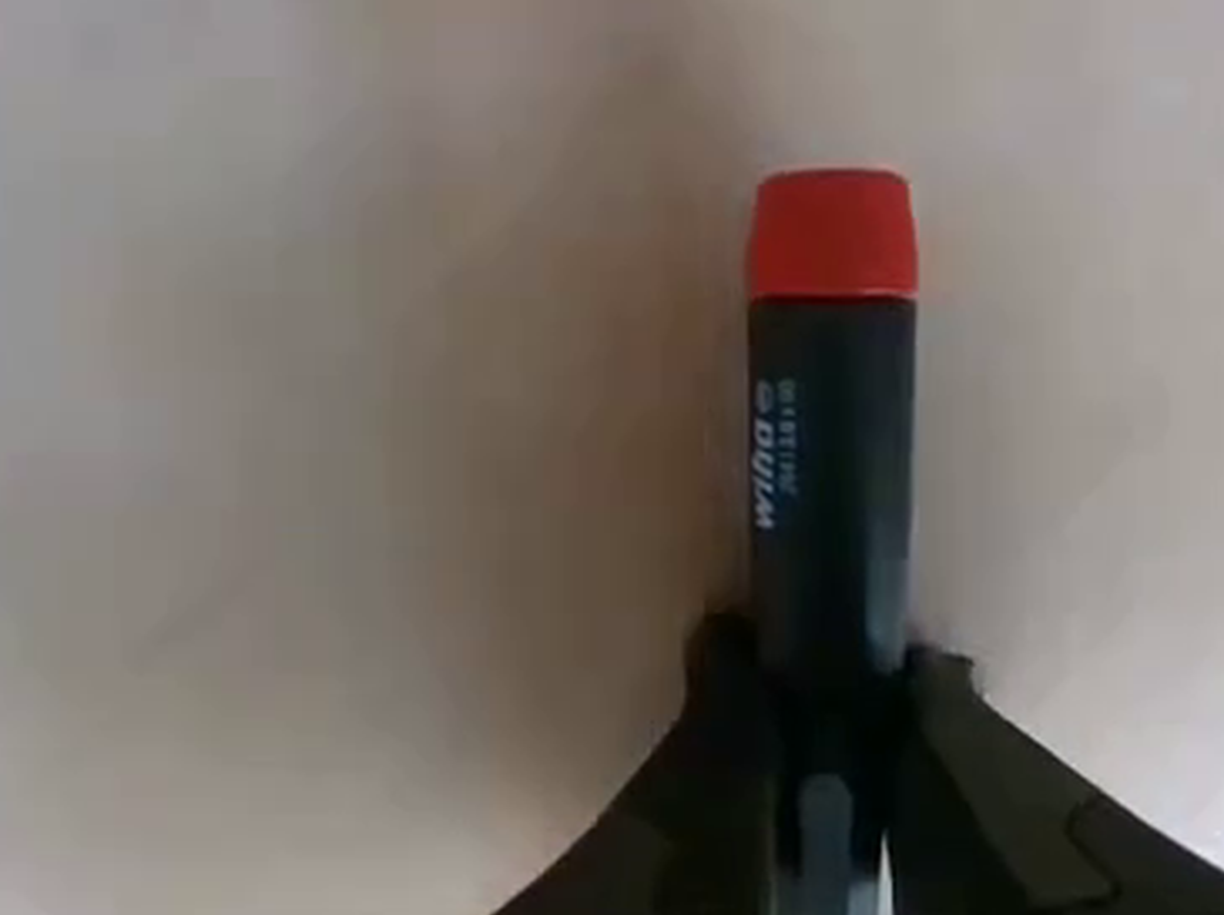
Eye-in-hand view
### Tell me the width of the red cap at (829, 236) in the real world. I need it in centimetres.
1.2 cm.

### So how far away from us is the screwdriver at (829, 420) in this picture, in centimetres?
8.4 cm.

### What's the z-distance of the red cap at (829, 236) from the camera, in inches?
3.2 in.

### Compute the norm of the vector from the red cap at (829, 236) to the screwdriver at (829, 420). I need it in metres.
0.014 m.

